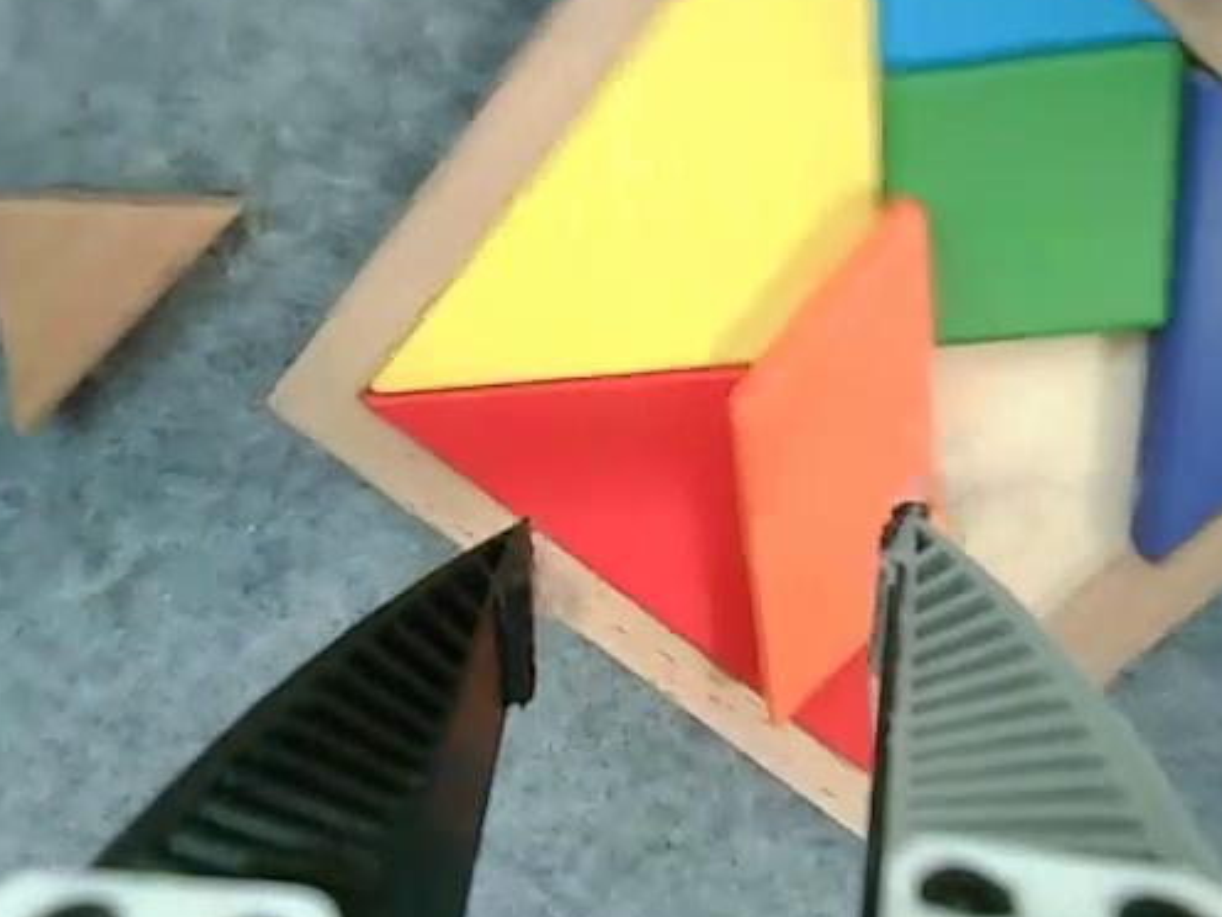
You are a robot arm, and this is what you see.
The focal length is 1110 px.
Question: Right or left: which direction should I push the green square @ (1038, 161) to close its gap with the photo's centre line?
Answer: Left.

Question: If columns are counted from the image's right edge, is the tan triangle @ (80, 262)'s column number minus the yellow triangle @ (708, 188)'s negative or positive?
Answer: Positive.

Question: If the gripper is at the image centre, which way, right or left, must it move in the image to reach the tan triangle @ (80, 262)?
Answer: Left.

